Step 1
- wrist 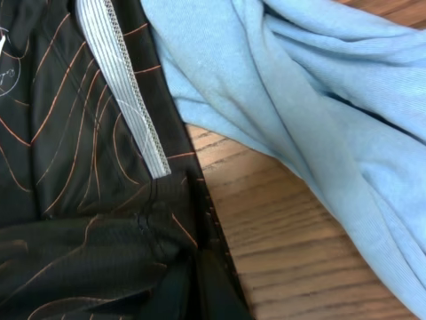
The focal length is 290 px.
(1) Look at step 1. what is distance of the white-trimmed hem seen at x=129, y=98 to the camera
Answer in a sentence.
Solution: The white-trimmed hem seen at x=129, y=98 sits 155 mm from the camera.
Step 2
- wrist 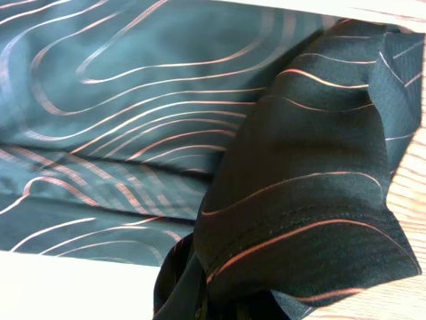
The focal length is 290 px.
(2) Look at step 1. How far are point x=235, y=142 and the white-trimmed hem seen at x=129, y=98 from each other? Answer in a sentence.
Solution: The Euclidean distance from point x=235, y=142 to the white-trimmed hem seen at x=129, y=98 measures 62 mm.
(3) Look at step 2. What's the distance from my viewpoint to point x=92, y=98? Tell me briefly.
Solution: Point x=92, y=98 is at a depth of 168 mm.
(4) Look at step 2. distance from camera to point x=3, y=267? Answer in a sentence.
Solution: Seen from the camera, point x=3, y=267 lies at a depth of 216 mm.
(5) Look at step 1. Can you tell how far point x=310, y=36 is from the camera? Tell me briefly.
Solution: The scene depth at point x=310, y=36 is 134 mm.
